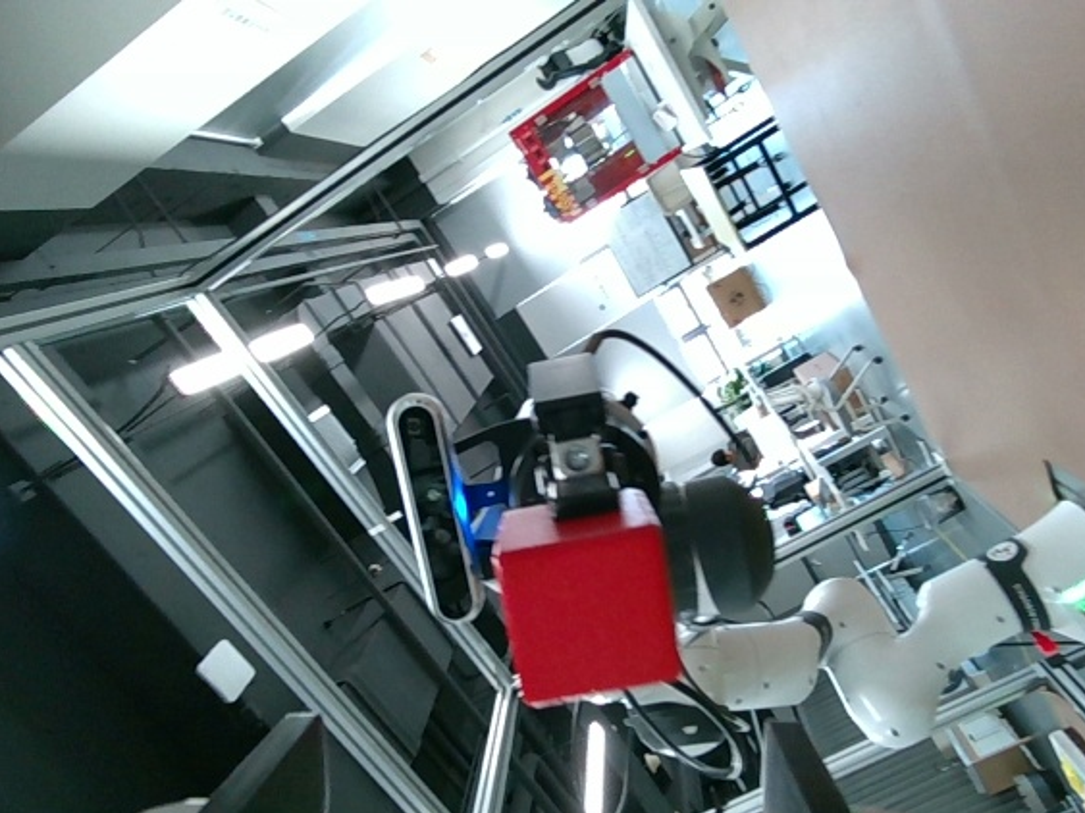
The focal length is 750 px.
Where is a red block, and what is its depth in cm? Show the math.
Location: (582, 582)
Edges: (505, 612), (668, 580)
Size in the image = sqrt((668 - 505)^2 + (612 - 580)^2) = 166 px
Actual size: about 5.3 cm
Depth = focal length * actual size / size in the image = 750 * 5.3 / 166 = 23.9 cm
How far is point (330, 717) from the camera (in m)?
1.199
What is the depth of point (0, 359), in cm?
98.6
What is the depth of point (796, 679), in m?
0.951
